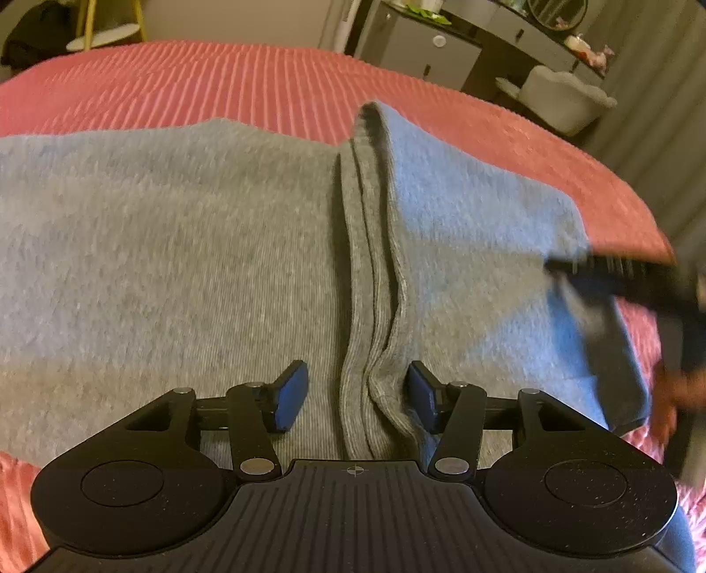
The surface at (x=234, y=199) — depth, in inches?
The depth is 7.6in.

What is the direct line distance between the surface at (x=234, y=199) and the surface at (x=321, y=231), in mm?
Close to 61mm.

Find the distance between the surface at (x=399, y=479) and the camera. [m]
Roughly 0.061m from the viewpoint.

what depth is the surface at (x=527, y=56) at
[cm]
Around 110.9cm.

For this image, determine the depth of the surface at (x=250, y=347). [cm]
Roughly 15.3cm from the viewpoint.

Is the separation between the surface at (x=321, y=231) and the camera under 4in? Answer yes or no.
No

